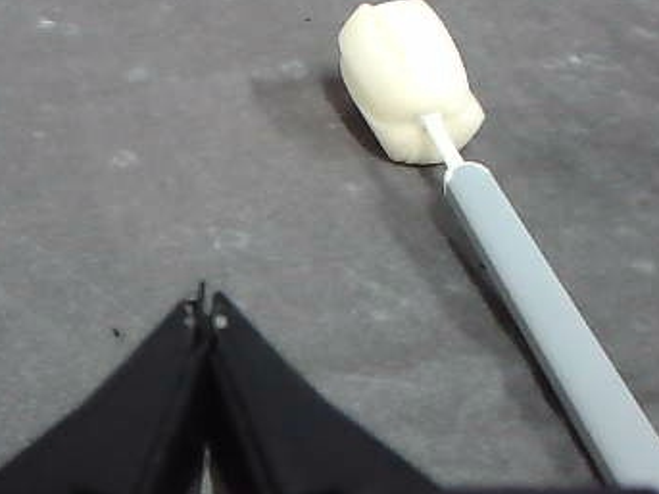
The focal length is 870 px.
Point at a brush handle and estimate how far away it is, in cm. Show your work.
Position in the image: (623, 443)
Edges: (537, 355), (587, 323)
Apparent span = sqrt((587 - 537)^2 + (355 - 323)^2) = 59 px
Real span ≈ 1.9 cm
Distance = focal length * real span / apparent span = 870 * 1.9 / 59 = 28.0 cm
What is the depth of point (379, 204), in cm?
37.4
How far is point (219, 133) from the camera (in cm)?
41.7
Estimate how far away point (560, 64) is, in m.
0.50
